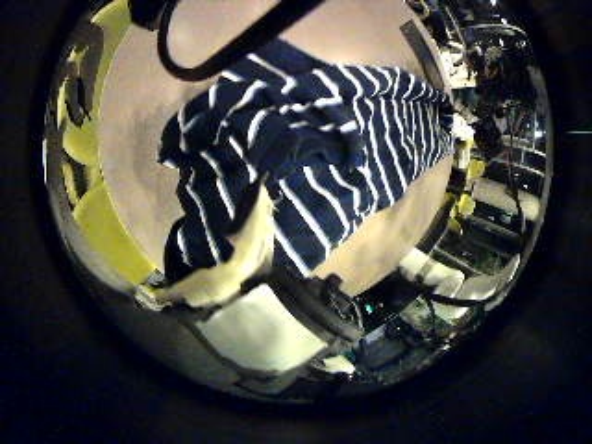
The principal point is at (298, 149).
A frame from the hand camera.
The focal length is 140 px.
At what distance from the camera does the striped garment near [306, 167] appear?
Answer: 14.1 centimetres
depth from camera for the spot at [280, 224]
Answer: 10.9 centimetres
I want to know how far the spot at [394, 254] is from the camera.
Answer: 27.6 centimetres
